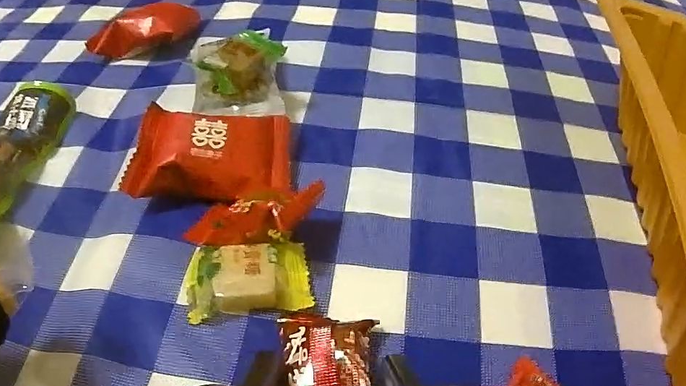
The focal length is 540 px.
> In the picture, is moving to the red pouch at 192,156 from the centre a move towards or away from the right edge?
away from
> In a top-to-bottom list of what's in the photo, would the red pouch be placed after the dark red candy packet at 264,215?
no
